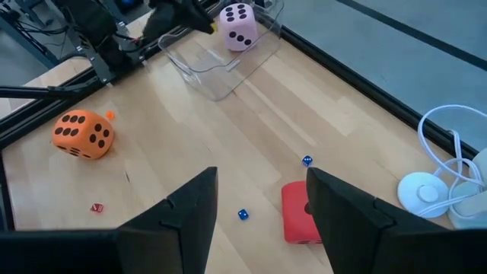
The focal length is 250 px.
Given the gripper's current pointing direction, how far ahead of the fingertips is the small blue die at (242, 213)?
24.9 cm
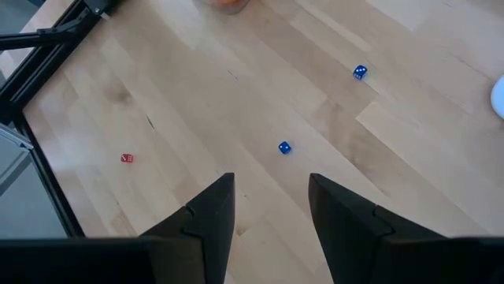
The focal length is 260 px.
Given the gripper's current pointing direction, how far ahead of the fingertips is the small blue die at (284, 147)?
24.5 cm
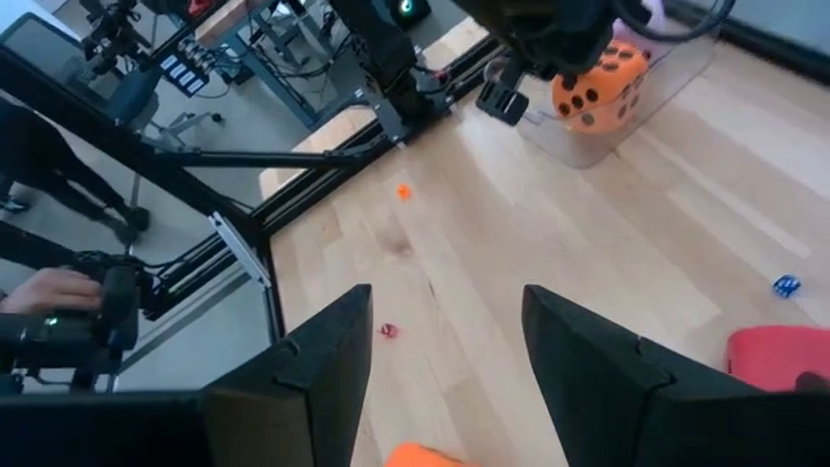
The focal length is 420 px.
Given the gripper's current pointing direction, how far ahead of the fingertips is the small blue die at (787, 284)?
23.1 cm
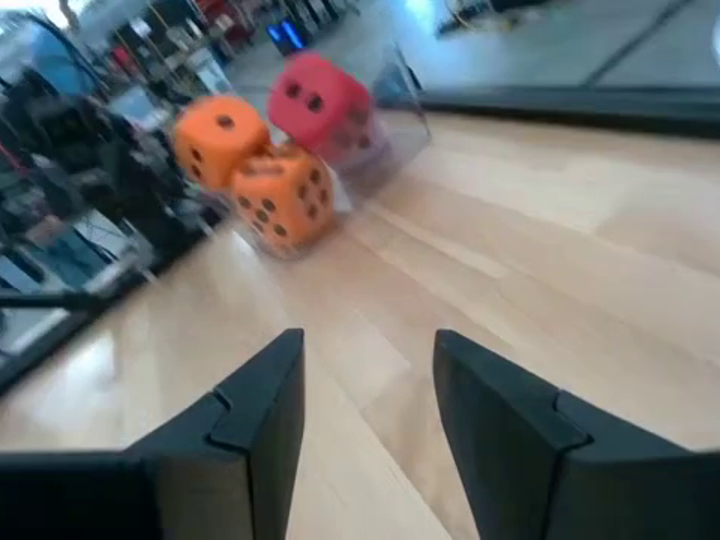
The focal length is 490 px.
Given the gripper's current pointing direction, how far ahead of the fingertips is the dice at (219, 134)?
42.5 cm
